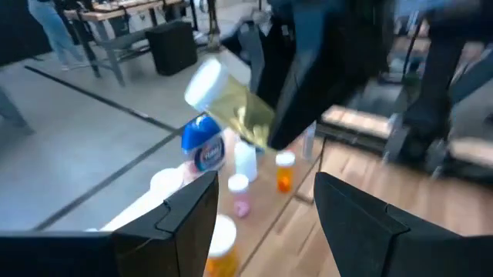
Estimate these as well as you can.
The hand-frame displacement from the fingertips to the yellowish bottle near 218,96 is 3 centimeters to the left, 3 centimeters up and 4 centimeters forward.
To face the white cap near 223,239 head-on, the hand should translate 4 centimeters to the left and 13 centimeters down.
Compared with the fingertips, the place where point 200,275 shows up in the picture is lower.
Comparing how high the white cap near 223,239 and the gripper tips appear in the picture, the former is lower.
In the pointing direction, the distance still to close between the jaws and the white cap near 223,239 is 11 centimeters.
